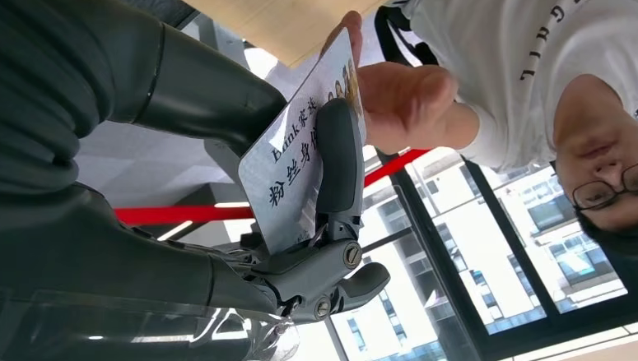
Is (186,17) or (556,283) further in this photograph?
(556,283)

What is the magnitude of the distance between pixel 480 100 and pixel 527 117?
9.9cm

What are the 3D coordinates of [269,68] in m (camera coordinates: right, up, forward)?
(-0.275, 0.624, 1.985)

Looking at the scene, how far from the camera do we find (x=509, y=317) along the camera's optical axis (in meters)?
3.301

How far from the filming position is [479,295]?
3.474m

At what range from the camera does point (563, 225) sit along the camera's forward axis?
3.308 m

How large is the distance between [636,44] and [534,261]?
324.7 cm

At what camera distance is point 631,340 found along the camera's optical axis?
358.9 centimetres

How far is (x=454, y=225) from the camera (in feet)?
12.261

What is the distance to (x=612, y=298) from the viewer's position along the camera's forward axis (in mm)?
2709

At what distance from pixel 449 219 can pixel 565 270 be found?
112.0 centimetres

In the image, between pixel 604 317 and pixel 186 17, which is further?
pixel 604 317

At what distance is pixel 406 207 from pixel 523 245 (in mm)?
1146

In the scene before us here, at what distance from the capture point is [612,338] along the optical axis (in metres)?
3.682

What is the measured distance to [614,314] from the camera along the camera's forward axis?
105.40 inches

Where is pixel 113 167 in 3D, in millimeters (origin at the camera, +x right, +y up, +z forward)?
(-1311, 84, 2266)

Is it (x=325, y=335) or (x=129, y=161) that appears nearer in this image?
(x=129, y=161)
